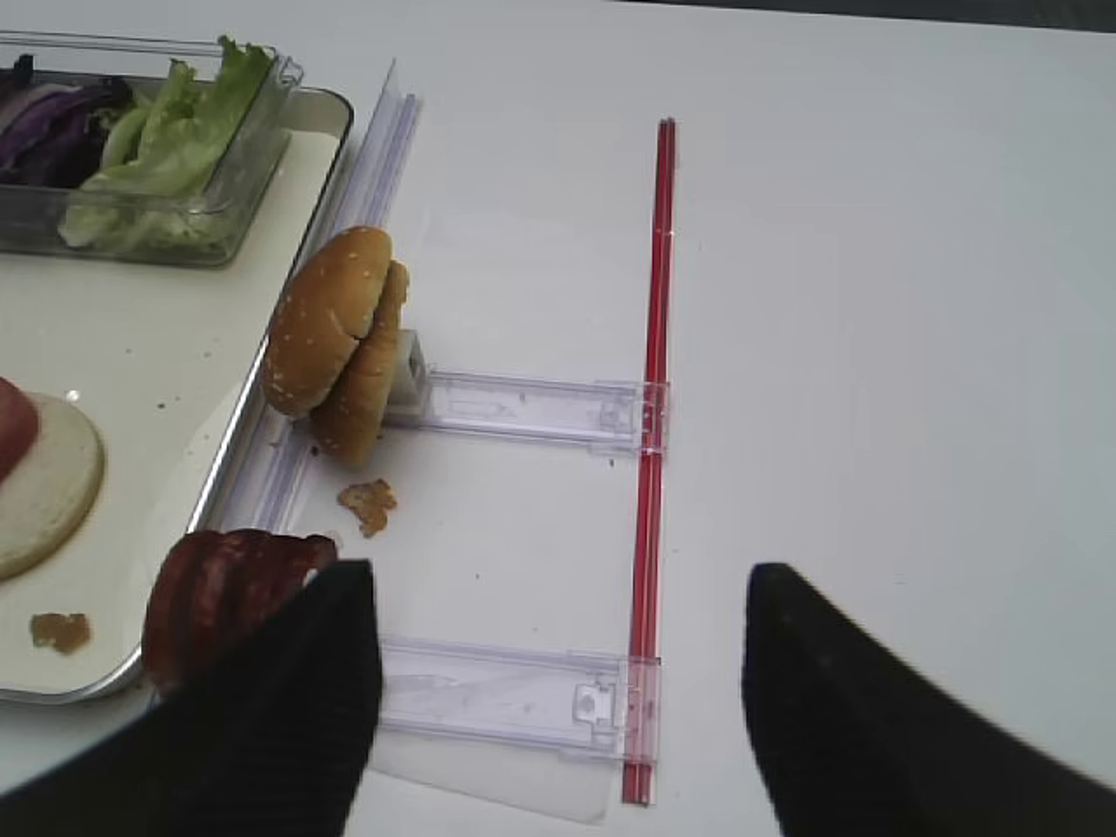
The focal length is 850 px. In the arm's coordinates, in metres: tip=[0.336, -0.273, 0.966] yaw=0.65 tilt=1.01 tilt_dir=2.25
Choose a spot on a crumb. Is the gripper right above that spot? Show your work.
Crumb: pixel (367, 504)
Spot straight below the gripper: below the picture
Gap right in the picture ≈ -0.093 m
Gap up in the picture ≈ 0.136 m
Picture right, in the arm's axes = (cos(yaw), sin(yaw)) = (cos(0.65), sin(0.65)) = (0.796, 0.605)
Picture up, in the arm's axes = (-sin(yaw), cos(yaw)) = (-0.605, 0.796)
Move = gap right × picture right + gap up × picture up = -0.093 × (0.796, 0.605) + 0.136 × (-0.605, 0.796) = (-0.156, 0.052) m
New position = tip + move = (0.336, -0.273) + (-0.156, 0.052) = (0.180, -0.221) m
Length of the move = √((-0.156)² + 0.052²) = 0.164 m
Lined up (within 0.02 m)? 0.164 ≥ 0.02, so no
